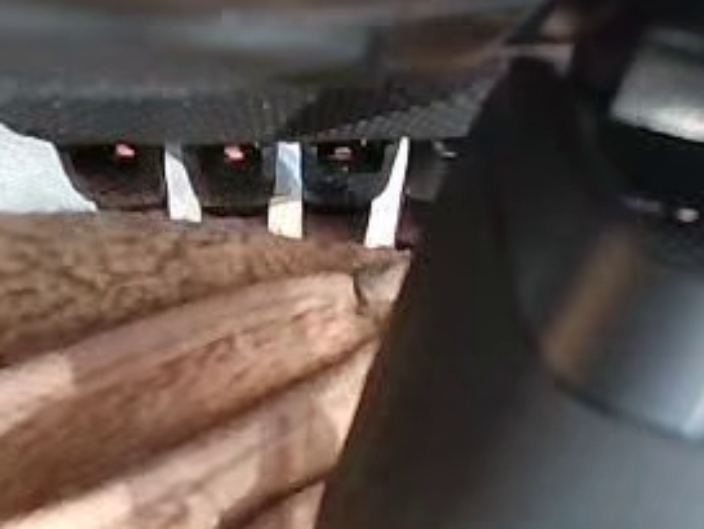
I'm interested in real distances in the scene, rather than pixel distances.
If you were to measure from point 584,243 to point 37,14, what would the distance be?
43 millimetres

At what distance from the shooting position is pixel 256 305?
100 millimetres

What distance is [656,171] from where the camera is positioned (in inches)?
2.30

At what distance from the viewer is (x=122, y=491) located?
0.286 feet

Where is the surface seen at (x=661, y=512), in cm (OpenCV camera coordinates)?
(2.3, 1.9, 6.0)

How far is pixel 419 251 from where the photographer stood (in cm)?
7.0

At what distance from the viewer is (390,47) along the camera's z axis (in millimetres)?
63

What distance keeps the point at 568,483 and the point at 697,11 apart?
0.114 feet

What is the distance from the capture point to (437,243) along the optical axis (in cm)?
6.8

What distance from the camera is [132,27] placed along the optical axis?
6.0 cm

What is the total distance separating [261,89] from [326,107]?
0.036 ft

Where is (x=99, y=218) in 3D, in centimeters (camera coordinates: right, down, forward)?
(-3.4, -0.6, 10.3)

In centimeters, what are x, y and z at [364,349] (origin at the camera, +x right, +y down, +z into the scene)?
(0.2, 1.2, 10.7)

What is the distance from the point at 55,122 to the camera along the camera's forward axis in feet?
0.299

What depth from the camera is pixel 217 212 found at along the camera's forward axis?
119 mm
